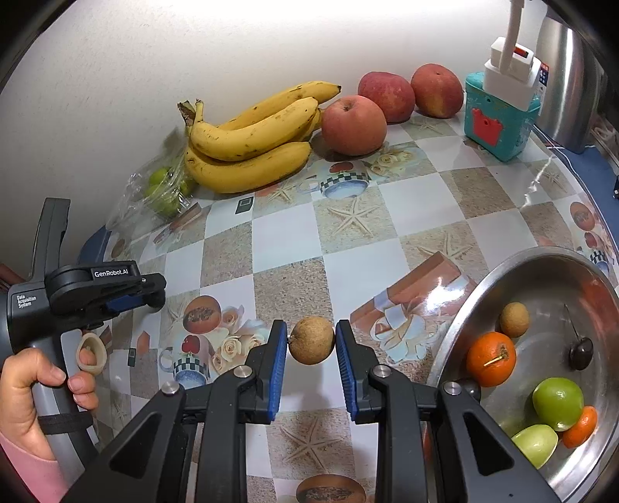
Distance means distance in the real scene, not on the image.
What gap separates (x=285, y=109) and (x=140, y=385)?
1.183ft

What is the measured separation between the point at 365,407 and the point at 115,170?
0.549 metres

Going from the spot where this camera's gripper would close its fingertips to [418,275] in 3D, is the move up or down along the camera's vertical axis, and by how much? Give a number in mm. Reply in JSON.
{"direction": "up", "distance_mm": 30}

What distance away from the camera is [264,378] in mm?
77

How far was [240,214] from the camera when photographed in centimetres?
25.6

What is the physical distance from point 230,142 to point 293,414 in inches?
10.68

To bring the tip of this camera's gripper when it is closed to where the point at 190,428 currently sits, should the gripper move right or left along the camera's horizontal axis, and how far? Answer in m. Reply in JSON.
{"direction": "left", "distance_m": 0.042}

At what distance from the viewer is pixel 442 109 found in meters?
0.222

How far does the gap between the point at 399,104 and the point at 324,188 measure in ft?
0.497

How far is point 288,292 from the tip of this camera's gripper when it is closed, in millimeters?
73

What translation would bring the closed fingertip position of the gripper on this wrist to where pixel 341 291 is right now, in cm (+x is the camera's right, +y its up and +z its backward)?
(2.5, 1.7, -5.5)

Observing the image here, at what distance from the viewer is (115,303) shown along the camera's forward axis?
184mm

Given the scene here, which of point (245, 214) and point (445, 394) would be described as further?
point (245, 214)

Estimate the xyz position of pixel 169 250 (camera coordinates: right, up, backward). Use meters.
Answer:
(-0.184, 0.021, -0.276)

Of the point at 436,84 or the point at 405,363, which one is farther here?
the point at 436,84

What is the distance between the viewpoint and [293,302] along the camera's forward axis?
19.3 cm

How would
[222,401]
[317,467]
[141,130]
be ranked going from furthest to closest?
[141,130] → [317,467] → [222,401]

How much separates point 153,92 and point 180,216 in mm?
223

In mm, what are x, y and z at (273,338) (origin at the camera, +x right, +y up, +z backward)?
(-16, -33, -103)

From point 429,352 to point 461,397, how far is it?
0.300 feet

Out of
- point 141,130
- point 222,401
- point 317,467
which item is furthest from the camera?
point 141,130

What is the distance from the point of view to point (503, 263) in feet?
0.396

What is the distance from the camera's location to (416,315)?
15.8cm

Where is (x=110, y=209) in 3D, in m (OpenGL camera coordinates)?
(-0.475, 0.137, -0.412)

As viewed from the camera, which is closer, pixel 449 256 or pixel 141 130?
pixel 449 256

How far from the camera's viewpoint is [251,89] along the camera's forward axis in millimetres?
269

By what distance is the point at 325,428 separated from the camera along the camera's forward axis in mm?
143
